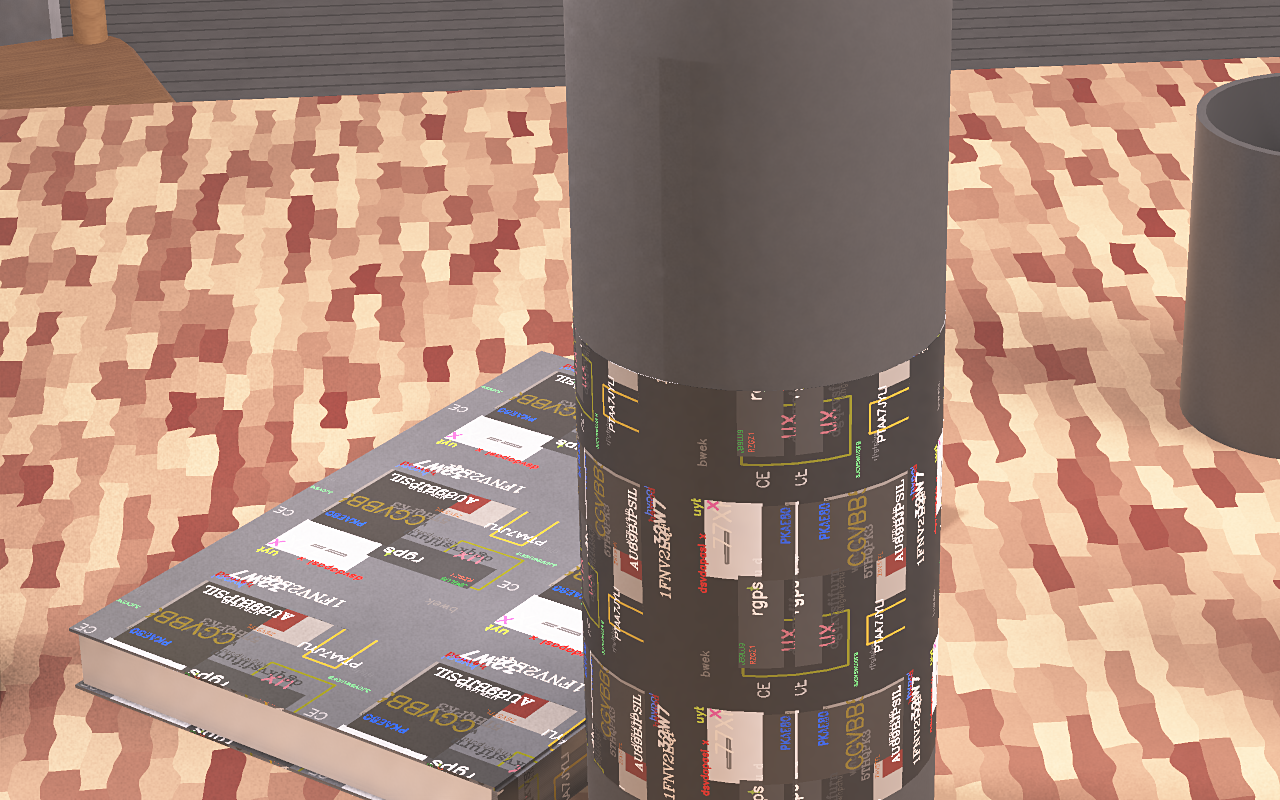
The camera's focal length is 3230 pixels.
1. Does the camera see the surface at column 575, row 684 at a greater distance than the surface at column 410, row 67?
No.
2. Is the distance from the camera to the surface at column 1190, row 283 smaller than the distance from the camera to the surface at column 186, row 663?
No.
3. Quick one: depth of the surface at column 297, row 523? Measure in cm. Digits only.
96.3
